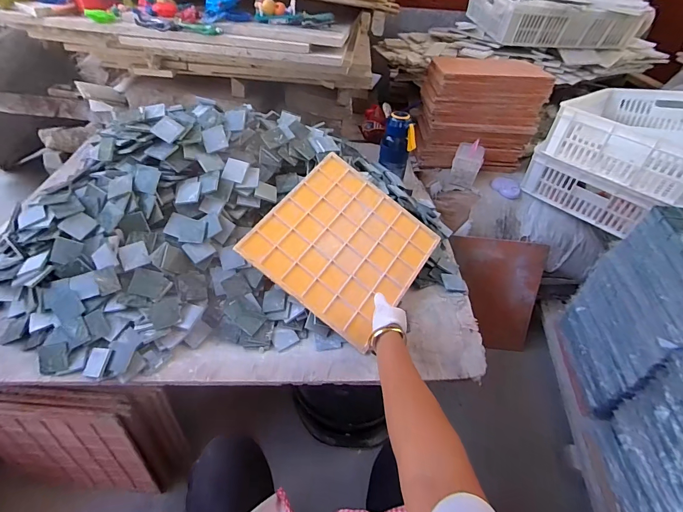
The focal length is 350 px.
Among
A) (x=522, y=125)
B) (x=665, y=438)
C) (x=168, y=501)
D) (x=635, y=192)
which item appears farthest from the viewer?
(x=522, y=125)

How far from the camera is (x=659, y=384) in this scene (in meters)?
0.805

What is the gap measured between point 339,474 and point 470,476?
2.364 ft

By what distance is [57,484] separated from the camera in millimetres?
925

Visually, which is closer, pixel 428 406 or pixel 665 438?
pixel 428 406

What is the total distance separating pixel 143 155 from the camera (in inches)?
30.63

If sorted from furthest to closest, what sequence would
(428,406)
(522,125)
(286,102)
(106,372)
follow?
(286,102), (522,125), (106,372), (428,406)

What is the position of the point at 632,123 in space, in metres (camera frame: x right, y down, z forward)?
(1.234, -0.561, 1.503)

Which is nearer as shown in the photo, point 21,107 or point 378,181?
point 378,181

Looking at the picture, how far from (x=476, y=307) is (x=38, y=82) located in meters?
2.174

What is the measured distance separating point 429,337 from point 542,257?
2.617ft

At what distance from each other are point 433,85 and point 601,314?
908mm

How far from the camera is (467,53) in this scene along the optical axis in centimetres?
146.1

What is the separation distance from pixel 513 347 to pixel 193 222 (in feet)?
3.977

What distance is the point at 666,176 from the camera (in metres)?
0.995

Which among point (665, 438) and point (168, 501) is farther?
point (168, 501)

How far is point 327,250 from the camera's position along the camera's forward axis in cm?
74.5

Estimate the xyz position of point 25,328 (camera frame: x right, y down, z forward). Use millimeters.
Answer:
(-611, 140, 687)

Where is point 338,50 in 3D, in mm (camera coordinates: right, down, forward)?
(-10, -590, 1020)

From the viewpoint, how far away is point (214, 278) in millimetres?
746

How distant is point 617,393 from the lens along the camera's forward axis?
94.1 cm

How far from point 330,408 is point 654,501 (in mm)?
717

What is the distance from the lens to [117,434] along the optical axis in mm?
763
